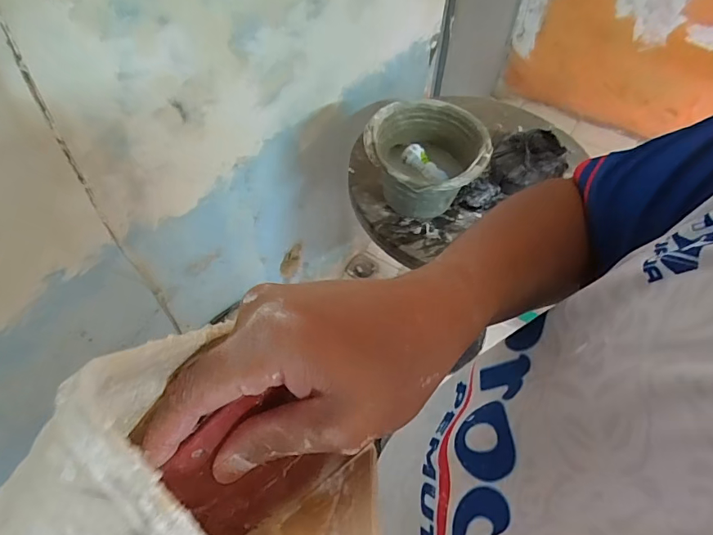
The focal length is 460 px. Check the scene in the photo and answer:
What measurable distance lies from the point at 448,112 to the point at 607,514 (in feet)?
3.04

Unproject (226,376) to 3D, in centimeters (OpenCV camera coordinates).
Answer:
(-4.9, 4.1, 17.3)

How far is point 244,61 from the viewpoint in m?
0.89

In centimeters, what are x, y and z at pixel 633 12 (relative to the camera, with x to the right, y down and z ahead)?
(117.6, -108.3, 193.2)

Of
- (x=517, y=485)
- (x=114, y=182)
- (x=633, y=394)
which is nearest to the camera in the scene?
(x=633, y=394)

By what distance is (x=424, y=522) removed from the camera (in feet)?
1.05

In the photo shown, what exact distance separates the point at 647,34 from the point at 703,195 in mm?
2291

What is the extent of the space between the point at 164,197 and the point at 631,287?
826 millimetres

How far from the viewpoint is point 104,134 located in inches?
27.87

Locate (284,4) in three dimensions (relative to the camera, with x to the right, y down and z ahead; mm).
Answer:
(-140, -508, 885)

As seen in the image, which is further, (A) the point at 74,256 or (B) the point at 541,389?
(A) the point at 74,256

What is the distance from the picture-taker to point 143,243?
876 millimetres

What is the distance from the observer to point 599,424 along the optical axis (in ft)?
0.71

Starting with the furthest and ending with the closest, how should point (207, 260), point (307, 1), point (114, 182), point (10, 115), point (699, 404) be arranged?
point (207, 260) → point (307, 1) → point (114, 182) → point (10, 115) → point (699, 404)

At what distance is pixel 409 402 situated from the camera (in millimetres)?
196

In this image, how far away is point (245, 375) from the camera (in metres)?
0.17

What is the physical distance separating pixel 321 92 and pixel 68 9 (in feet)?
2.19

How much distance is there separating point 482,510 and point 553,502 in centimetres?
5.6

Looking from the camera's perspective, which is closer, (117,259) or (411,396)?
(411,396)

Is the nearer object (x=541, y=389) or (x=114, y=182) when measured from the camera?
(x=541, y=389)

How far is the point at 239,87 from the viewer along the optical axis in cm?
90.1

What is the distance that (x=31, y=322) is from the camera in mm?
761

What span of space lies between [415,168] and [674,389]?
85.3 centimetres
